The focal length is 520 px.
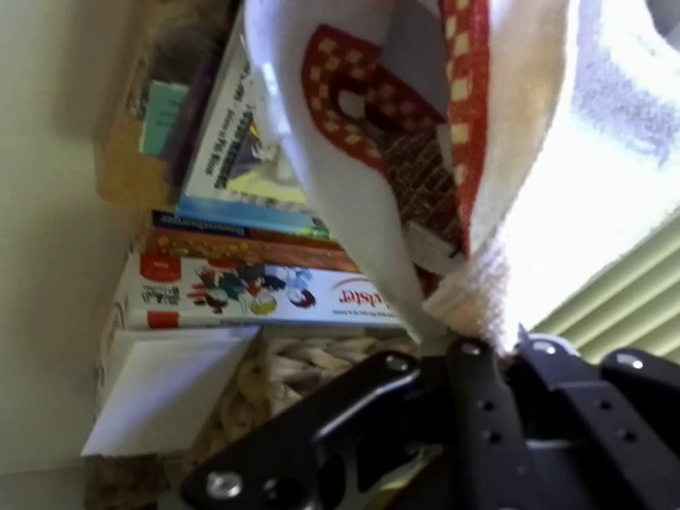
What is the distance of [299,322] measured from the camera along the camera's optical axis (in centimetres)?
40.5

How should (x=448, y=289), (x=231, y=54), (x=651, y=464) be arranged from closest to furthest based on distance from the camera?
(x=651, y=464) < (x=448, y=289) < (x=231, y=54)

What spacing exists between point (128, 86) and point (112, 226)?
17.8 centimetres

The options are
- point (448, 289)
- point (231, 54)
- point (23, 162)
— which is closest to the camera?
point (448, 289)

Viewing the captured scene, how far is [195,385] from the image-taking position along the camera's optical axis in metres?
0.423

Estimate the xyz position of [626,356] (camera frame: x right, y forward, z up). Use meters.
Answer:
(0.067, 0.116, -0.024)

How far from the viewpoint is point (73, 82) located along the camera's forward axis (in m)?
0.330

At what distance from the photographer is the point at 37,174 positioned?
0.382 meters

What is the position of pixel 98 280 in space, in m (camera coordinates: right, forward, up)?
(-0.217, 0.491, -0.023)

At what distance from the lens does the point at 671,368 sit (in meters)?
0.112

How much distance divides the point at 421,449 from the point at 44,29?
0.996 feet

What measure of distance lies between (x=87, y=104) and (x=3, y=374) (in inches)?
15.31

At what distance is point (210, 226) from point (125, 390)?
0.471 feet

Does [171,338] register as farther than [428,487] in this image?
Yes

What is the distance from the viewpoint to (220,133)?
0.300m

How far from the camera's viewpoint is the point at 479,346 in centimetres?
12.6

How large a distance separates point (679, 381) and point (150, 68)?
0.278 meters

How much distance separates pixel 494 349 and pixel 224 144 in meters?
0.225

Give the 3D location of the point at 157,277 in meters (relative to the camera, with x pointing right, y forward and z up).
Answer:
(-0.129, 0.383, -0.016)

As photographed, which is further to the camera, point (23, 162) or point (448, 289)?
point (23, 162)

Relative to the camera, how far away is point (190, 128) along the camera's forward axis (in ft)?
1.026

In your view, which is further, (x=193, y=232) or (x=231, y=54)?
(x=193, y=232)

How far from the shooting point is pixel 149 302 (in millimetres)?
373
